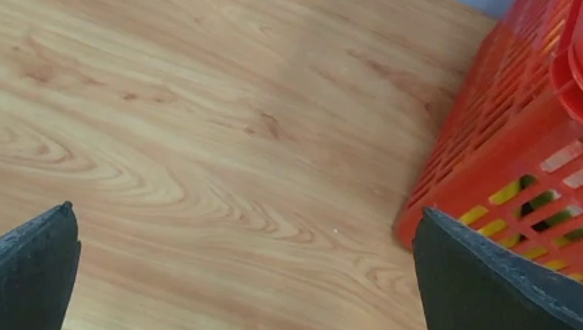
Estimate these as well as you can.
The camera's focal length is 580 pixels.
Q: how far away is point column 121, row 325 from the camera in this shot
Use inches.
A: Point column 121, row 325 sits about 14.4 in away.
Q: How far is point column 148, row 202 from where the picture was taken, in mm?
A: I'd estimate 406 mm.
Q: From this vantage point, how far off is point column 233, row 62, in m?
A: 0.487 m.
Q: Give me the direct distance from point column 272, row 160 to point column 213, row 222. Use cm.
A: Around 7.3 cm, point to point.
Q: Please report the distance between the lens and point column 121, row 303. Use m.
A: Estimated at 0.370 m.
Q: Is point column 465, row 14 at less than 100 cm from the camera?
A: yes
